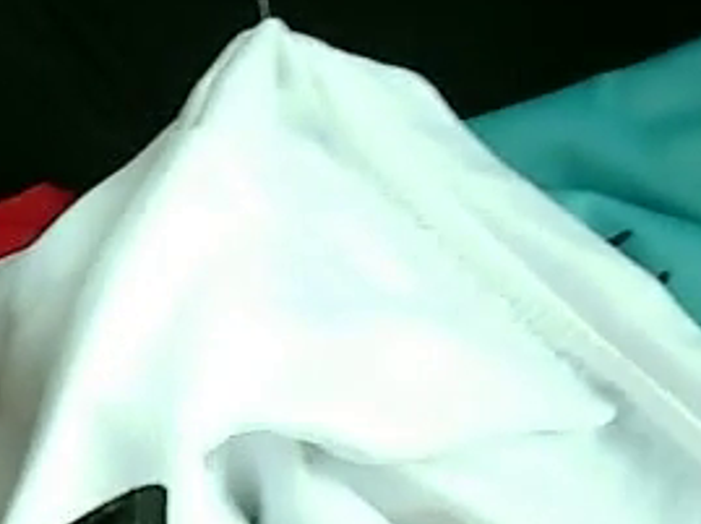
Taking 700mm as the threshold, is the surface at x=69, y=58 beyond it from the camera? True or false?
False
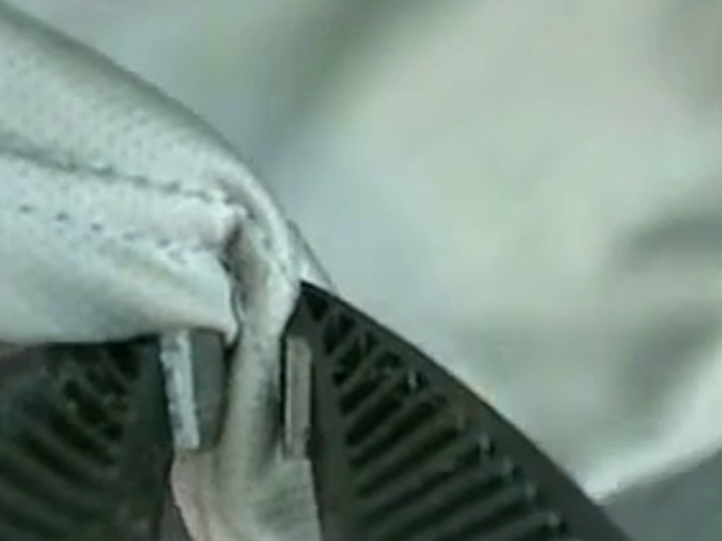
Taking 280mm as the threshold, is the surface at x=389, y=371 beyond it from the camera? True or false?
False
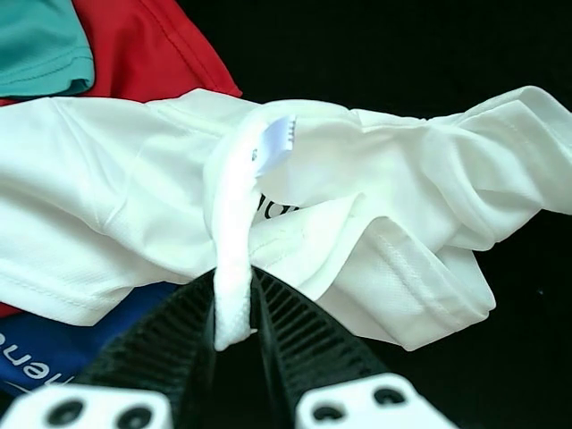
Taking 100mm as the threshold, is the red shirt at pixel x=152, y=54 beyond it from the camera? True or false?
True
